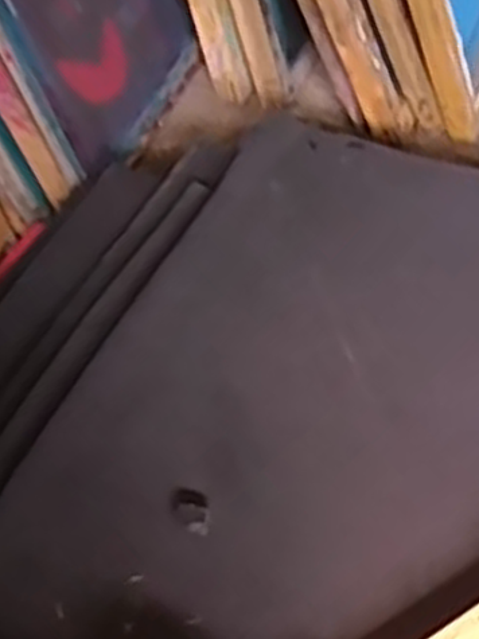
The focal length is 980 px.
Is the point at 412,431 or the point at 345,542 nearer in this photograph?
the point at 345,542

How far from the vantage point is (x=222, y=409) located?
0.801 m

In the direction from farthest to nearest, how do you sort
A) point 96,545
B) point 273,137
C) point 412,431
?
point 273,137
point 412,431
point 96,545

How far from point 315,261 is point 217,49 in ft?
1.306

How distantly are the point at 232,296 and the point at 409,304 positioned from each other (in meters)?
0.162

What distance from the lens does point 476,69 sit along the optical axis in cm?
119.5

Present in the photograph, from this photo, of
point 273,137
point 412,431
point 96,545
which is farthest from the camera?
point 273,137

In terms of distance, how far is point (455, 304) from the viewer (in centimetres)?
87.8

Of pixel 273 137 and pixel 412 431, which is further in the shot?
pixel 273 137

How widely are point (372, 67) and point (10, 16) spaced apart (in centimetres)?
39.2

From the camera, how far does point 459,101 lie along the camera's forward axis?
1.122m

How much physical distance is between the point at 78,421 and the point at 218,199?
27.5cm

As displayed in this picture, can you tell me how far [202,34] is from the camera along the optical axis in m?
1.160

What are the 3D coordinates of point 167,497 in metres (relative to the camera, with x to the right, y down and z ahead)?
(-0.054, 0.135, 0.743)

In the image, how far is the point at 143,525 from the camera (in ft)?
2.376

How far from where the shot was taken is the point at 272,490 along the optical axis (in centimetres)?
76.9

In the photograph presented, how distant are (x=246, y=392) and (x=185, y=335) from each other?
0.235ft

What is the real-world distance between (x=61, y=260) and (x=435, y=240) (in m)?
0.352

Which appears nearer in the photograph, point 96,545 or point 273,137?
point 96,545

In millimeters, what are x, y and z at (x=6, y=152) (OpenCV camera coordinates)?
(-234, -168, 1008)

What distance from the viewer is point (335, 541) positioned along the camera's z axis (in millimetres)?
748

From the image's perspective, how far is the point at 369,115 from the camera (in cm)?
113.6

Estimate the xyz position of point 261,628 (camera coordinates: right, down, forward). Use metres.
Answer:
(0.016, 0.217, 0.677)
